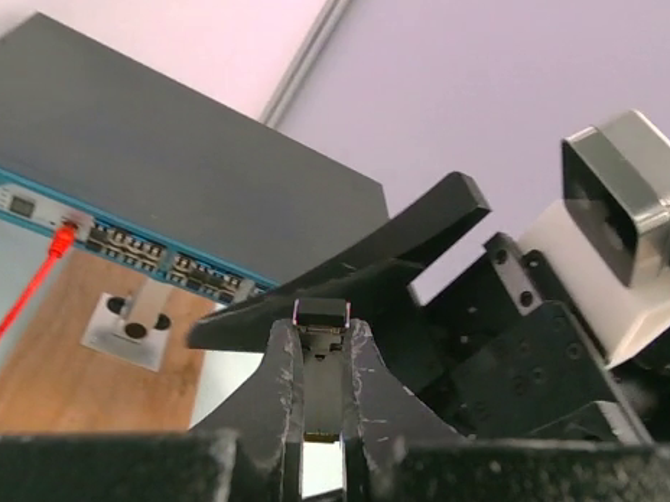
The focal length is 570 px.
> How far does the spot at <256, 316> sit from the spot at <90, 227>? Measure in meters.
0.259 meters
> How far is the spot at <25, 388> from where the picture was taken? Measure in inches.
Around 23.7 inches.
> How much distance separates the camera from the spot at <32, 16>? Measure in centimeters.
Approximately 59.2 centimeters.
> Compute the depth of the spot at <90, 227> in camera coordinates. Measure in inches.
It's about 16.7 inches away.
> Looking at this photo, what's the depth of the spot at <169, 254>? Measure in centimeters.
The spot at <169, 254> sits about 44.4 centimeters away.
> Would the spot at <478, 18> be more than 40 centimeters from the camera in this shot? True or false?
true
